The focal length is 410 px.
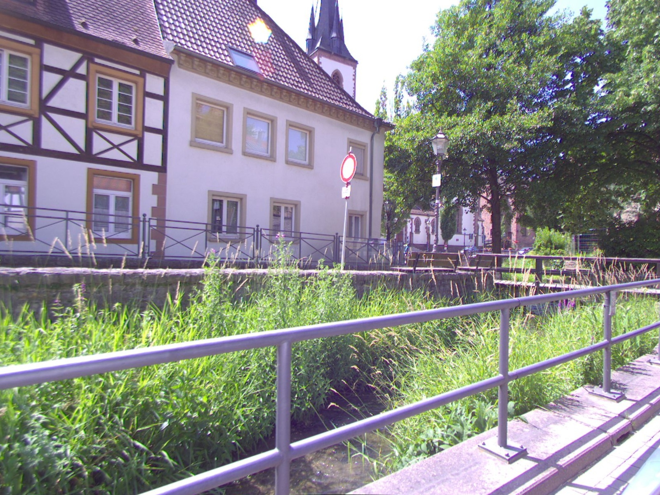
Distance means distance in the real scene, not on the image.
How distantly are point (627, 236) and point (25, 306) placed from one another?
23.0 metres

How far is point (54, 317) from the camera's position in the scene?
4.86 meters

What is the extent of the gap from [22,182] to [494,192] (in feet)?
60.9

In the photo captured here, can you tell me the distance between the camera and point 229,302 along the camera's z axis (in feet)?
20.0

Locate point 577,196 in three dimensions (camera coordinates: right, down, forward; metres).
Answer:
(13.37, -2.67, 21.62)

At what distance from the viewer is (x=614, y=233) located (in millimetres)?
20181

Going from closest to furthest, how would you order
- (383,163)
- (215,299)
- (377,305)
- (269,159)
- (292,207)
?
(215,299)
(377,305)
(269,159)
(292,207)
(383,163)

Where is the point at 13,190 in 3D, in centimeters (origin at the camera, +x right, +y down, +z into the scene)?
(-770, -133, 1026)

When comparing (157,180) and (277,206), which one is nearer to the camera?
(157,180)

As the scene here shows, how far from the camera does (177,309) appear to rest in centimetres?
547

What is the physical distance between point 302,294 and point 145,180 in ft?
25.0

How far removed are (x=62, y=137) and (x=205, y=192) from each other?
154 inches

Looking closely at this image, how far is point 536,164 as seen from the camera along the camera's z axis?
67.0 feet

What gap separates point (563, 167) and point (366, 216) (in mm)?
10431

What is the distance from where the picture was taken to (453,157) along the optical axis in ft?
62.1

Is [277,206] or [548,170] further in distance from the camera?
[548,170]

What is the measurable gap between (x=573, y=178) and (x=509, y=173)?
3.94 metres

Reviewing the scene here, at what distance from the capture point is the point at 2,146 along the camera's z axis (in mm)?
9886

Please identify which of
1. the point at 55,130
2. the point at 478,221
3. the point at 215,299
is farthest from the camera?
the point at 478,221

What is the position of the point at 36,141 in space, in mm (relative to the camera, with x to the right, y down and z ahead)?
(-7173, -2500, 10253)

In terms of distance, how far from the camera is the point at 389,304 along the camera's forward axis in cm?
727

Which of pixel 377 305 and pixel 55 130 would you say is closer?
pixel 377 305

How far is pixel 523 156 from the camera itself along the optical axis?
18549 mm
